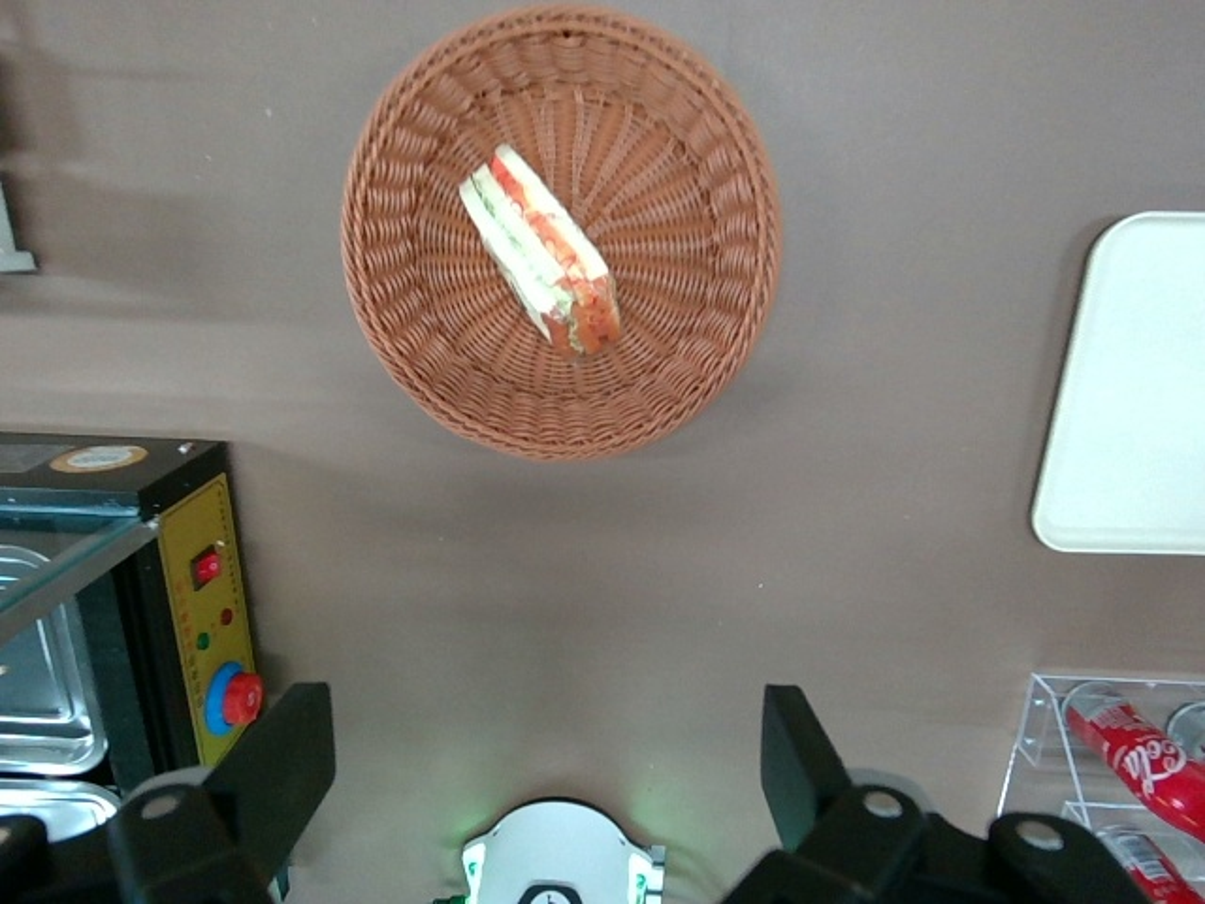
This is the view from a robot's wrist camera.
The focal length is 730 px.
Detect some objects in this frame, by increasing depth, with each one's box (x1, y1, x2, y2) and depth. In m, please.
- wrapped sandwich: [459, 145, 621, 358]; 0.420 m
- brown wicker basket: [343, 6, 781, 460]; 0.503 m
- red soda can: [1064, 682, 1205, 842]; 0.566 m
- white plastic tray: [1032, 213, 1205, 554]; 0.581 m
- clear acrylic rack: [998, 672, 1205, 893]; 0.682 m

